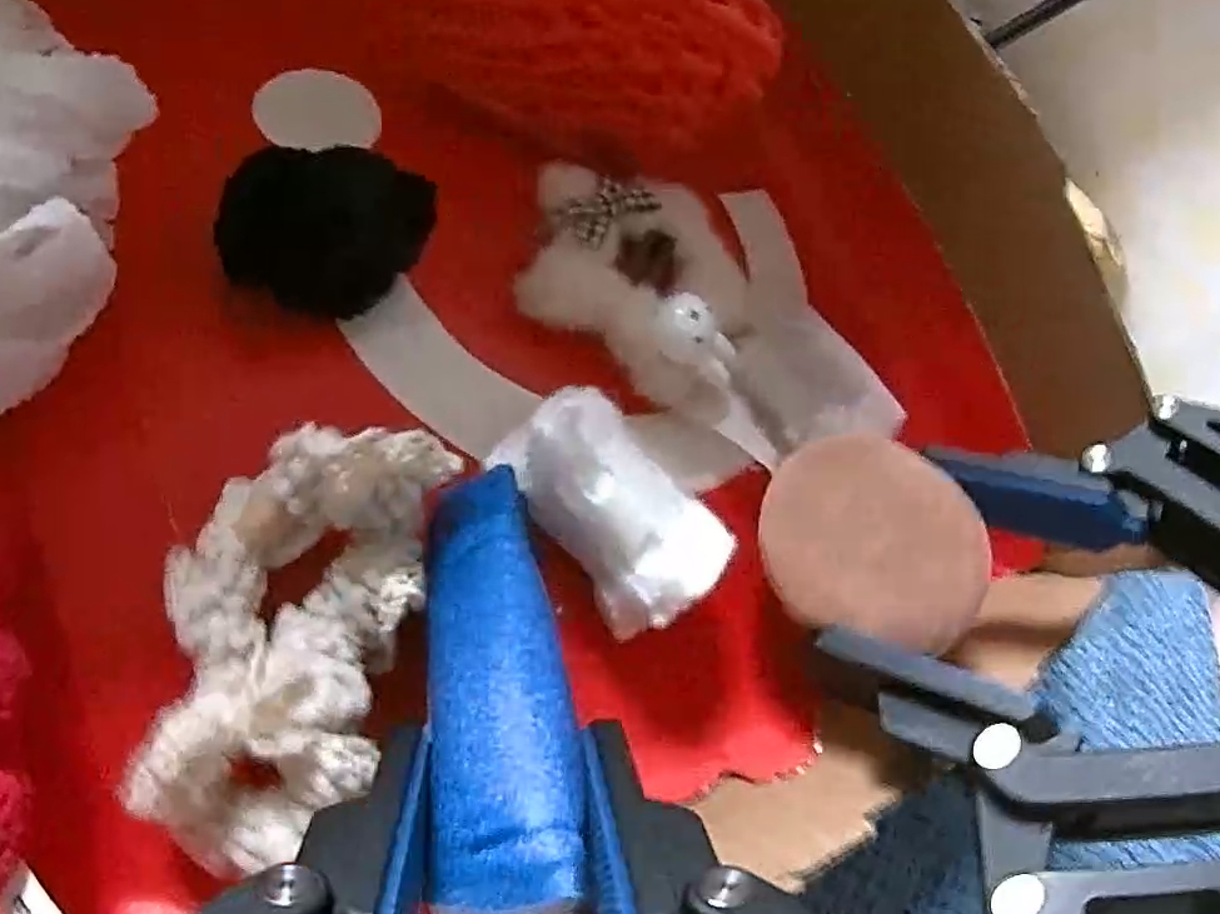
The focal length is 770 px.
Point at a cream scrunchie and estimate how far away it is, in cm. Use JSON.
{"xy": [290, 658], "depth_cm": 11.5}
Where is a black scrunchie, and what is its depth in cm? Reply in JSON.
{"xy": [322, 233], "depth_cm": 12.6}
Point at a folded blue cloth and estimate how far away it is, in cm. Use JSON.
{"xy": [497, 683], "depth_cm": 11.1}
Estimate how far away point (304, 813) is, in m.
0.113
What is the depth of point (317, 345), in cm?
15.0
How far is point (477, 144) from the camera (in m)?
0.173
